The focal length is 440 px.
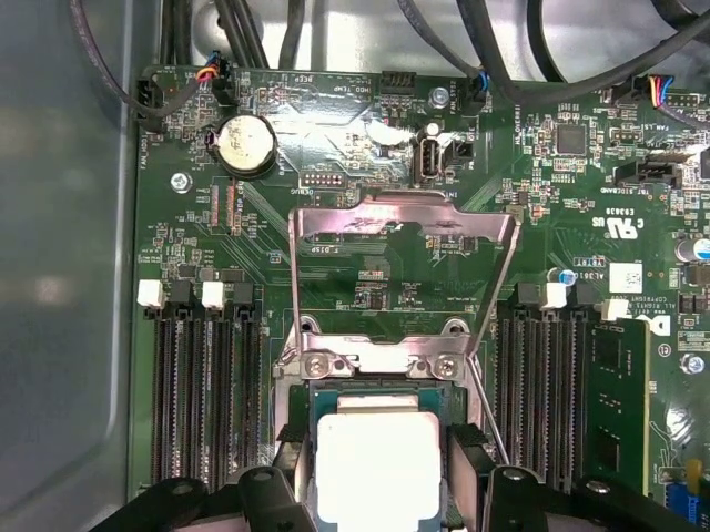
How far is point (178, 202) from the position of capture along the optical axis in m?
0.16

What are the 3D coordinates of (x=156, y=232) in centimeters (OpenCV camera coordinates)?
(-7.3, -1.4, 16.1)

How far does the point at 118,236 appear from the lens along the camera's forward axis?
6.06 inches

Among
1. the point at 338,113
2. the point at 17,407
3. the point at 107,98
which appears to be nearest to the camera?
the point at 17,407

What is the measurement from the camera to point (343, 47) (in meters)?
0.18

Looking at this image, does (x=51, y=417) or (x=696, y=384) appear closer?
(x=51, y=417)

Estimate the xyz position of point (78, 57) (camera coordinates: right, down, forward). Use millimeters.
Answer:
(-81, -63, 127)

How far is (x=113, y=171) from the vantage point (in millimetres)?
150

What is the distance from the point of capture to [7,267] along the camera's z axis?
0.10 meters

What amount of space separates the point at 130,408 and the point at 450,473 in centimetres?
11.4

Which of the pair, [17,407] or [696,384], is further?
[696,384]

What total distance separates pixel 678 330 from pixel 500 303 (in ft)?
0.24

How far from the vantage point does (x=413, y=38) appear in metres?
0.18

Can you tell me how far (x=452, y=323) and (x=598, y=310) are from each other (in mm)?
51

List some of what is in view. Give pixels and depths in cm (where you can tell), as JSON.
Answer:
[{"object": "load plate", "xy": [399, 216]}, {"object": "cpu", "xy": [378, 464], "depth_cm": 14.4}]

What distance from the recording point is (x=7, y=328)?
103 millimetres

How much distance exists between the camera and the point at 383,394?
0.15m

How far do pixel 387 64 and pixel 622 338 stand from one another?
0.447 ft
